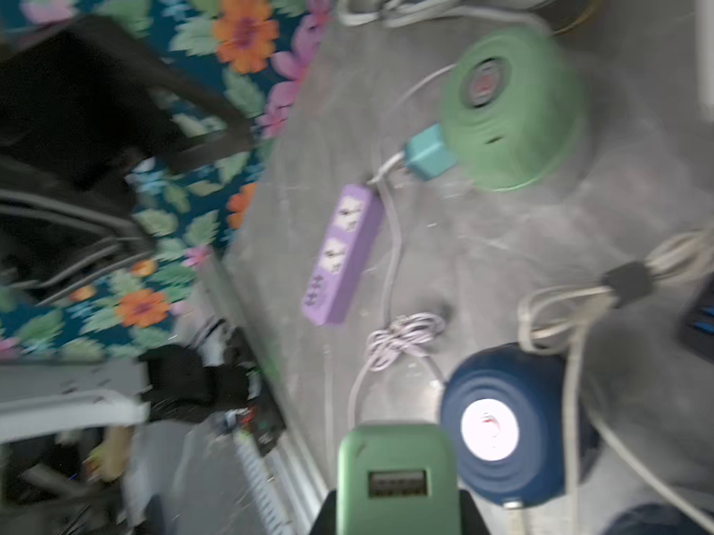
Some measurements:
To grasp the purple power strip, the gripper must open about 6 cm.
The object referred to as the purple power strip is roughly 16 cm long.
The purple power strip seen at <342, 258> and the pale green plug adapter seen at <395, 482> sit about 35 cm from each other.
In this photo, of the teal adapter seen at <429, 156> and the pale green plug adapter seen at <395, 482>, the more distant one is the teal adapter.
